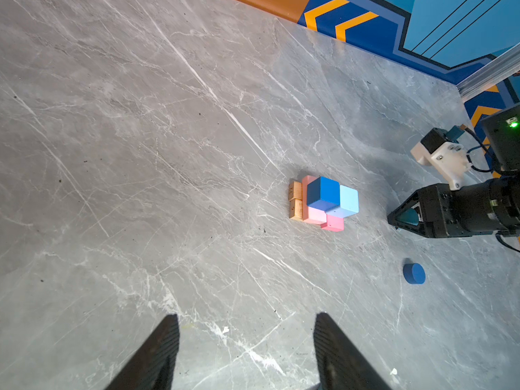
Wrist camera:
finger-to-light-blue cube at 348,208 gap: 9.5 in.
claw tip to the dark-blue cube at 323,189 distance: 8.8 in.
